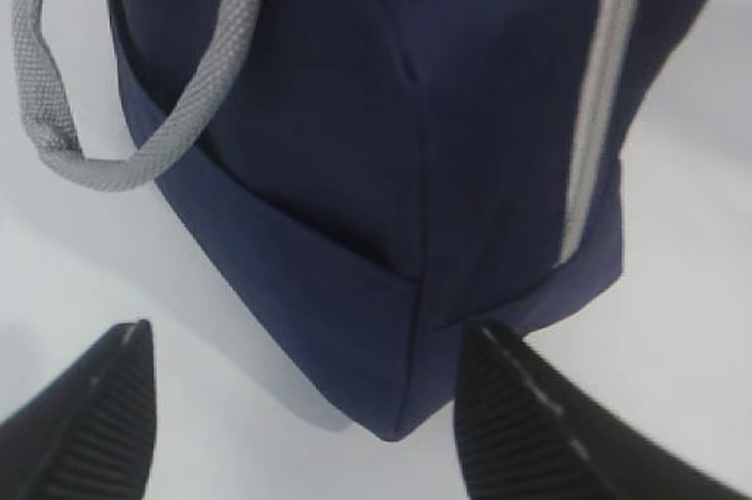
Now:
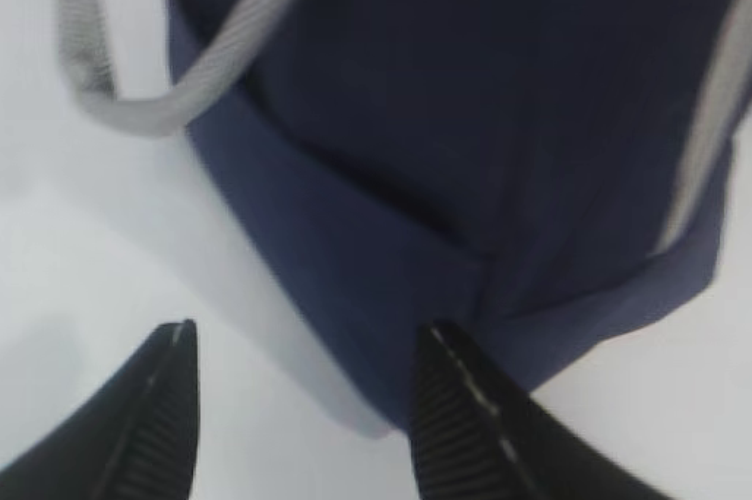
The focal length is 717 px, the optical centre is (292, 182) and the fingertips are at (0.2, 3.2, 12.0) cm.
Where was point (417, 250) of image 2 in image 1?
[358, 280]
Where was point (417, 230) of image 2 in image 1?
[357, 265]
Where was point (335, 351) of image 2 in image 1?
[294, 359]
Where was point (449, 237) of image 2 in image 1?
[384, 265]
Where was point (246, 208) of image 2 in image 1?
[206, 237]
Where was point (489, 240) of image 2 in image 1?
[415, 273]
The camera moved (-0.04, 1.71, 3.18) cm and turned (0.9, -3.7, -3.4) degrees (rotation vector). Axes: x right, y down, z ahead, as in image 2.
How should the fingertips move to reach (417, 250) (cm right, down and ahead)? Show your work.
In image 1: (358, 280)
Lens distortion: small
Without the rotation = (358, 280) rotated by (-0.9, 3.7, 3.4) degrees = (399, 297)
Disparity in y = 297 − 250 = 47 px
Pixels from centre = 297 − 182 = 115 px
Depth = (focal length × move down − pixels from centre × move ahead) ÷ disparity = (717 × 1.71 − 115 × 3.18) ÷ 47 = (1226.07 − 365.7) ÷ 47 = 860.37 ÷ 47 = 18.3 cm
Right of the camera = (x − centre x) × depth ÷ focal length = (417 − 292) × 18.3 ÷ 717 = 3.2 cm
Down from the camera = (y − centre y) × depth ÷ focal length = (250 − 182) × 18.3 ÷ 717 = 1.7 cm
From the fingertips = (right, down, depth) − fingertips = (3.2, 1.7, 18.3) − (0.2, 3.2, 12.0) = (3.0, -1.5, 6.3) cm
Would the fingertips close on that exact spot? no
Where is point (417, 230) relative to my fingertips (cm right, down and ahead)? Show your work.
In image 1: (357, 265)
Lens distortion: small
Without the rotation = (357, 265) rotated by (-0.9, 3.7, 3.4) degrees = (399, 282)
Disparity in y = 282 − 230 = 52 px
Pixels from centre = 282 − 182 = 100 px
Depth = (focal length × move down − pixels from centre × move ahead) ÷ disparity = (717 × 1.71 − 100 × 3.18) ÷ 52 = (1226.07 − 318) ÷ 52 = 908.07 ÷ 52 = 17.5 cm
Right of the camera = (x − centre x) × depth ÷ focal length = (417 − 292) × 17.5 ÷ 717 = 3.1 cm
Down from the camera = (y − centre y) × depth ÷ focal length = (230 − 182) × 17.5 ÷ 717 = 1.2 cm
From the fingertips = (right, down, depth) − fingertips = (3.1, 1.2, 17.5) − (0.2, 3.2, 12.0) = (2.9, -2.0, 5.5) cm
Would the fingertips close on that exact spot? no
